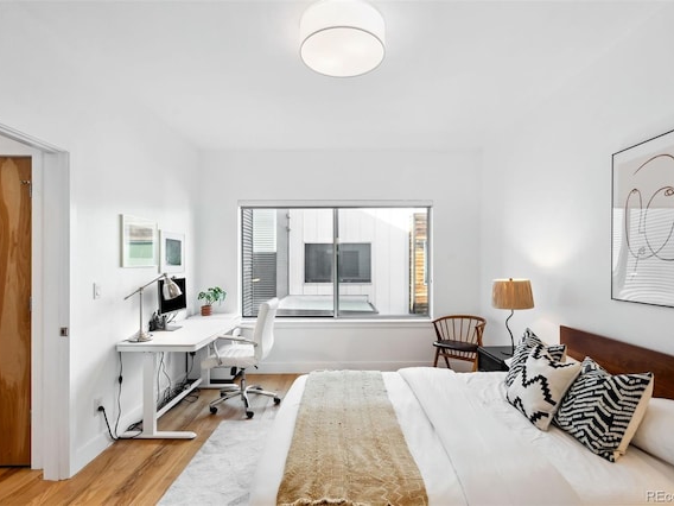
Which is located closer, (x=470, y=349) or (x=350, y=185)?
(x=470, y=349)

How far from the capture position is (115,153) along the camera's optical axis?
292cm

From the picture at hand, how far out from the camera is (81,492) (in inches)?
88.5

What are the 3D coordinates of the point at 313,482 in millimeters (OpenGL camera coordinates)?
(-86, -865, -1395)

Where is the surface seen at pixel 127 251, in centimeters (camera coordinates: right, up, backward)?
(-168, 1, -300)

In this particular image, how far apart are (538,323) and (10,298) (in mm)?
3953

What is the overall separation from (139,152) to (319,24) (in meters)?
2.15

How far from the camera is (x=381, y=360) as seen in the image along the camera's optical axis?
4487 millimetres

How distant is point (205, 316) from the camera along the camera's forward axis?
422 centimetres

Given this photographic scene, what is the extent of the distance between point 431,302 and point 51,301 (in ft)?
12.3

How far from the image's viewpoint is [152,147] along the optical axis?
136 inches

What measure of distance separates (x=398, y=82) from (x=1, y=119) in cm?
239

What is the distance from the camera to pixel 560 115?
2.84 metres

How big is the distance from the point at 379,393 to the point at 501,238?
7.92ft

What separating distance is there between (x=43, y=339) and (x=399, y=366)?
11.3 feet

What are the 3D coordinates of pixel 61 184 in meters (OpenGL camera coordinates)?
(-1.78, 0.44, -2.42)

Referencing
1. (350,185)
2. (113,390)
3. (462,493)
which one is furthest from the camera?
(350,185)

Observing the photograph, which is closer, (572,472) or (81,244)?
(572,472)

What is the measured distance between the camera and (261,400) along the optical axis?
11.9ft

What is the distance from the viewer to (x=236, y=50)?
2.36 metres

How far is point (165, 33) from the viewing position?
2.20 m

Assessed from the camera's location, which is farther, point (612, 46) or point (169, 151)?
point (169, 151)

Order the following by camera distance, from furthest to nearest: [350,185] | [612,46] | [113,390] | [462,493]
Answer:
[350,185]
[113,390]
[612,46]
[462,493]
